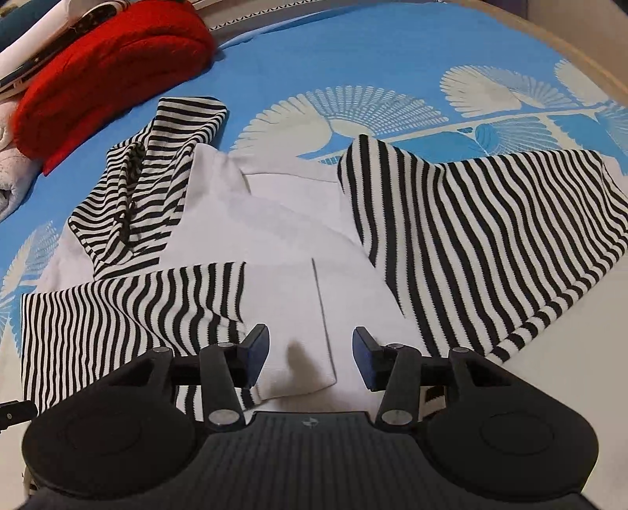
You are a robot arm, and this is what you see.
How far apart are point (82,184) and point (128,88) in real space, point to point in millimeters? 259
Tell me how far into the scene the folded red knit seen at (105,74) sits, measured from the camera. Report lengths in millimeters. 420
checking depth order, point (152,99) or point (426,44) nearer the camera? point (426,44)
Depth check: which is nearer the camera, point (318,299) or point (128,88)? point (318,299)
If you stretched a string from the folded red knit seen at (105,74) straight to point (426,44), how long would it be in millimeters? 677
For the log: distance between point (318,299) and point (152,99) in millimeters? 647
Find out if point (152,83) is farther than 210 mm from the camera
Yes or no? Yes.
